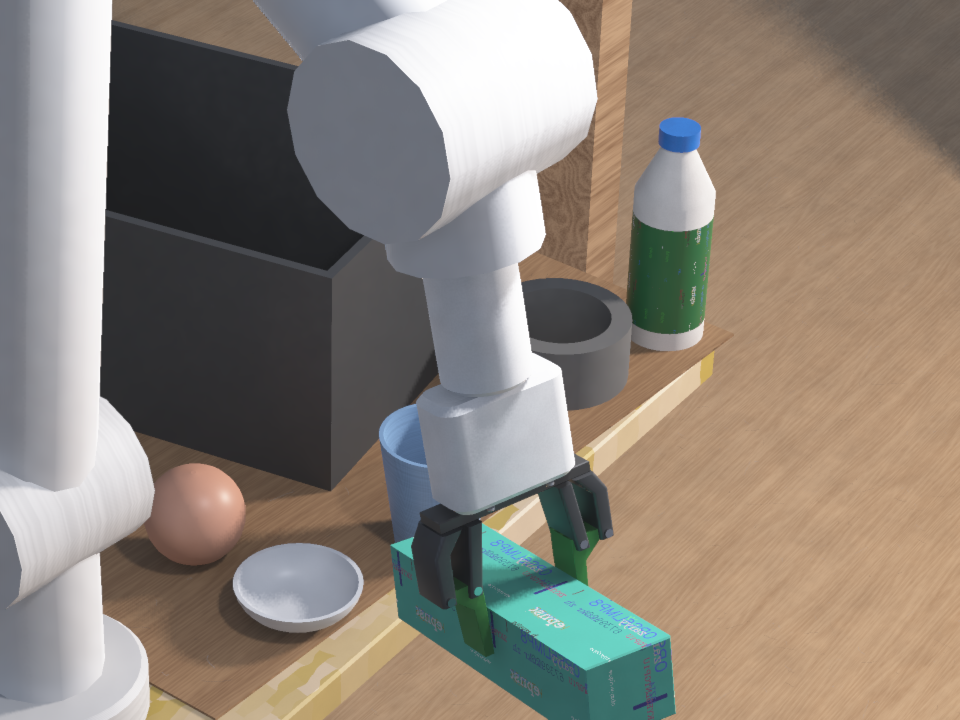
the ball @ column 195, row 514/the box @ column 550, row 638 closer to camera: the box
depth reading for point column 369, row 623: 1.76 m
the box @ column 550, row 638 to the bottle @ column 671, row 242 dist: 0.75 m
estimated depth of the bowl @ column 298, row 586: 1.78 m
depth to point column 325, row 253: 2.11 m
